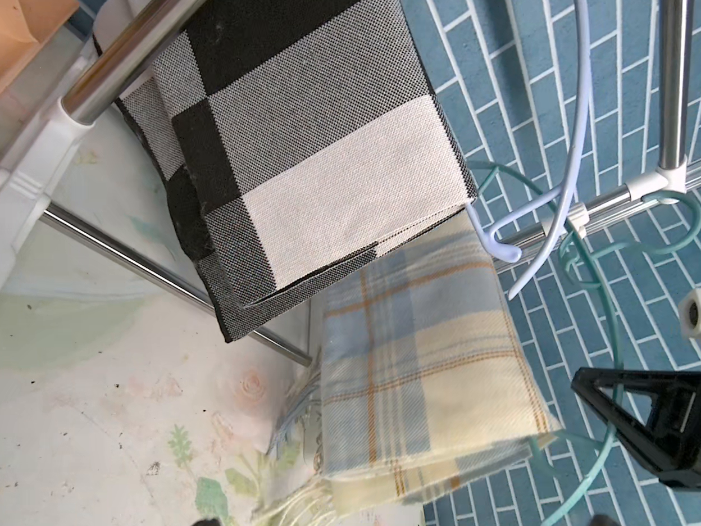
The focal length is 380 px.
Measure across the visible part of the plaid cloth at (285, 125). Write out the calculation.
Real span ≈ 21.7 cm
Opposite edges: (164, 179), (422, 66)
Span in pixels = √((422 - 164)² + (179 - 66)²) = 282 px
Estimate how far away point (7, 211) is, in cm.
25.8
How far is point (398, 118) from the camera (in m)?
0.249
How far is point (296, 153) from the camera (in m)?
0.264
